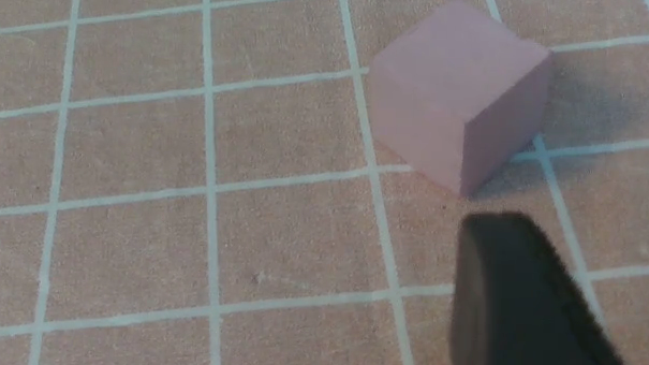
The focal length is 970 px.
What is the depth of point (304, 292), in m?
0.26
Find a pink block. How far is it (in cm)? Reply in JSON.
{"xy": [459, 78], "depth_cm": 25.5}
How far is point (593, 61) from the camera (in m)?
0.30
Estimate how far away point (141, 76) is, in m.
0.32
